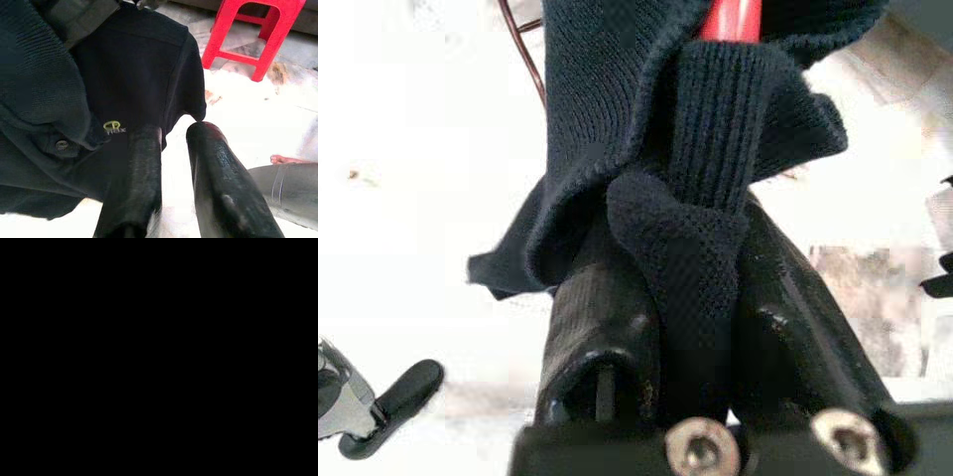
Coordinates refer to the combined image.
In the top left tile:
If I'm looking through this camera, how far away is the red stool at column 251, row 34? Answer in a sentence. The depth of the red stool at column 251, row 34 is 113.3 centimetres.
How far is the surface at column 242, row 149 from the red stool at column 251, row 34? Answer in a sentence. The Euclidean distance from the surface at column 242, row 149 to the red stool at column 251, row 34 measures 69.5 centimetres.
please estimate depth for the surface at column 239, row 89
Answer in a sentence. The distance from the camera to the surface at column 239, row 89 comes out to 99.0 centimetres.
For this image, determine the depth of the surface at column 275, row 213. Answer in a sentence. The camera sees the surface at column 275, row 213 at a depth of 31.6 centimetres.
